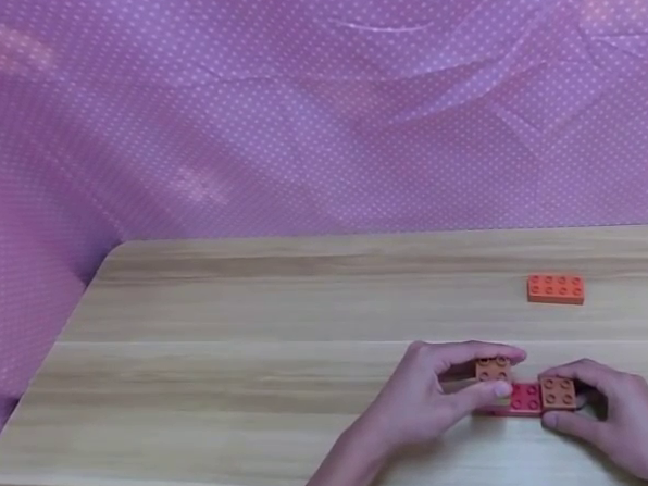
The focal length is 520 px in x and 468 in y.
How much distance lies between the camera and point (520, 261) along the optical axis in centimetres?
65.6

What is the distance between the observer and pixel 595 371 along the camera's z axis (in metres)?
0.491

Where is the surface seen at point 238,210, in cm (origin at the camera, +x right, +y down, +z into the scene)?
(-11.9, -5.2, 76.5)

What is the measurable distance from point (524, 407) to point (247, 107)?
1.525 feet

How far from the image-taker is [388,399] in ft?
1.593

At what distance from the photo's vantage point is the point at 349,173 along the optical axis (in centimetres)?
66.7

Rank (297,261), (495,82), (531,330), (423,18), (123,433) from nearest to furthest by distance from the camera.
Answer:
(423,18) < (495,82) < (531,330) < (123,433) < (297,261)

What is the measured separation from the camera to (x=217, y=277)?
77.4 cm

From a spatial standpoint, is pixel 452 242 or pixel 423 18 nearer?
pixel 423 18

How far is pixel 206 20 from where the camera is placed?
20.56 inches

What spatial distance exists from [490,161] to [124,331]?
52.5 cm

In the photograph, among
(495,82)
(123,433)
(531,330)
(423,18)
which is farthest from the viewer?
(123,433)

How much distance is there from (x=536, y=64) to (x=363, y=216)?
32.9 centimetres

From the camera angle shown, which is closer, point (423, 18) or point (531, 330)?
point (423, 18)

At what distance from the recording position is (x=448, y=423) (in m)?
0.467

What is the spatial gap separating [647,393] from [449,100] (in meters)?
0.372

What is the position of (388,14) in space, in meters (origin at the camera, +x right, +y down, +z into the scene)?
(0.057, -0.234, 0.458)

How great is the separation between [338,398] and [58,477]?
1.002ft

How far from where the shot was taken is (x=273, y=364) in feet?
2.135

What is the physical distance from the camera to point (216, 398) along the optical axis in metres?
0.649

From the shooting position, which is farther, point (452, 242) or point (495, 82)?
point (452, 242)

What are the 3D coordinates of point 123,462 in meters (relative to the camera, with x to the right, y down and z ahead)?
(-0.205, 0.252, 0.629)

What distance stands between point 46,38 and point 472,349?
537 millimetres
